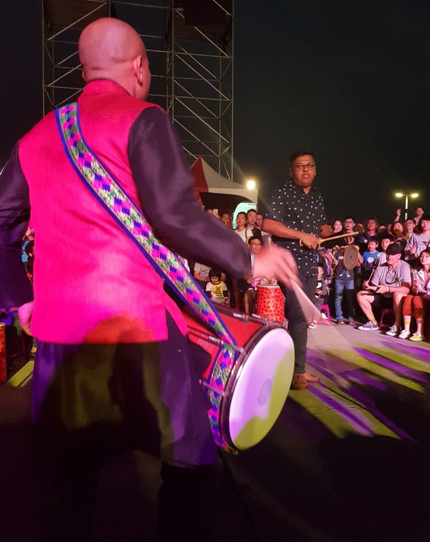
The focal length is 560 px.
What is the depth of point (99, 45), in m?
1.864
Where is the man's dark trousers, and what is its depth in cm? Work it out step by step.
Pixel: (299, 319)
Opposite edges: (296, 373), (300, 273)
Size in pixels = sqrt((300 - 296)^2 + (373 - 273)^2) = 100 px
True size: about 66.1 cm
Depth = focal length * true size / size in pixels = 560 * 66.1 / 100 = 370.2 cm
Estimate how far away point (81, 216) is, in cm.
178.2
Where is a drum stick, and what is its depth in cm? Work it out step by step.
Pixel: (333, 238)
Opposite edges: (299, 244), (358, 233)
Size in pixels = sqrt((358 - 299)^2 + (244 - 233)^2) = 60 px
True size: about 42.0 cm
Depth = focal length * true size / size in pixels = 560 * 42.0 / 60 = 392.0 cm
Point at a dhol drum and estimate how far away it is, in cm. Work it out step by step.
Pixel: (244, 377)
Opposite edges: (243, 313), (245, 449)
Size in pixels = sqrt((245 - 243)^2 + (449 - 313)^2) = 136 px
True size: about 47.8 cm
Depth = focal length * true size / size in pixels = 560 * 47.8 / 136 = 196.8 cm
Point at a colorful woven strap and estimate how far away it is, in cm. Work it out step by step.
Pixel: (142, 237)
Opposite edges: (55, 110), (220, 443)
Size in pixels = sqrt((220 - 55)^2 + (443 - 110)^2) = 372 px
True size: about 119.8 cm
Depth = focal length * true size / size in pixels = 560 * 119.8 / 372 = 180.3 cm
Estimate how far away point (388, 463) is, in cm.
287.8
